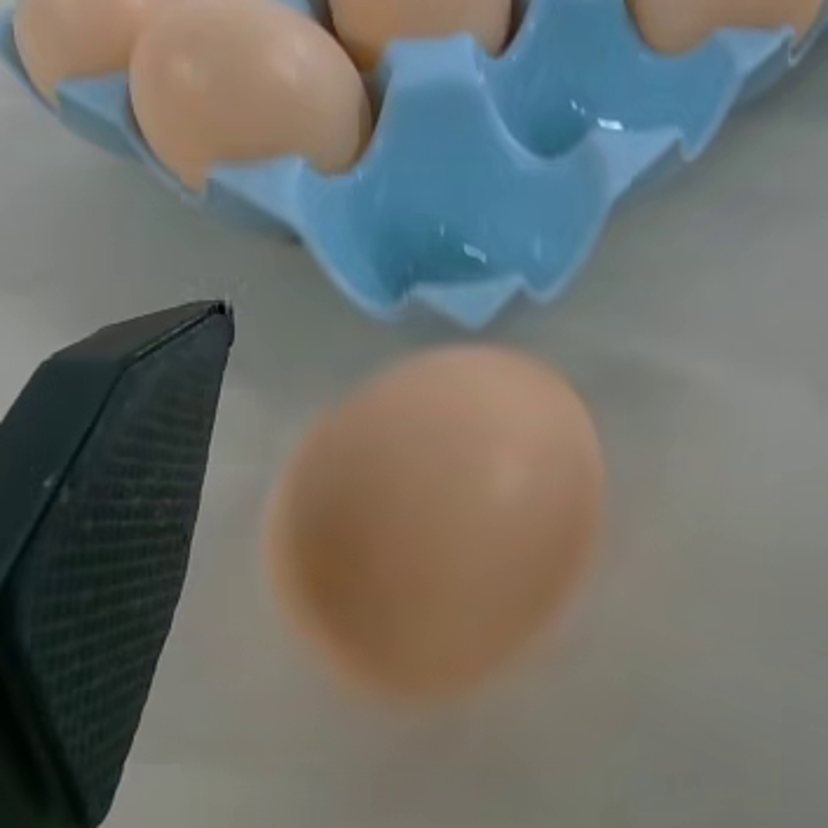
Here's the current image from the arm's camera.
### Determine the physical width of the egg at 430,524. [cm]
about 4.3 centimetres

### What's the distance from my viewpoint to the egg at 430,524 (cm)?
about 10.1 centimetres

